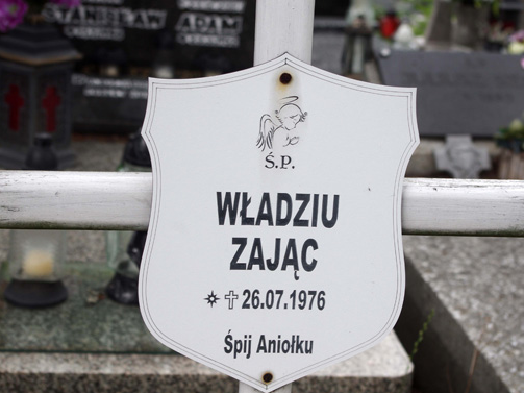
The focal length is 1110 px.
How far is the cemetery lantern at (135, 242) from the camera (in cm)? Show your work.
Opposite edges: (140, 131), (119, 303)
True span ≈ 35.6 cm
Span in the image = √((140 − 119)² + (303 − 131)²) = 173 px
Depth = focal length × true span / span in the image = 1110 × 35.6 / 173 = 228.4 cm
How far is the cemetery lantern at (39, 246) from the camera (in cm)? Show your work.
Opposite edges: (36, 134), (35, 308)
True span ≈ 35.1 cm
Span in the image = √((36 − 35)² + (308 − 134)²) = 174 px
Depth = focal length × true span / span in the image = 1110 × 35.1 / 174 = 223.9 cm
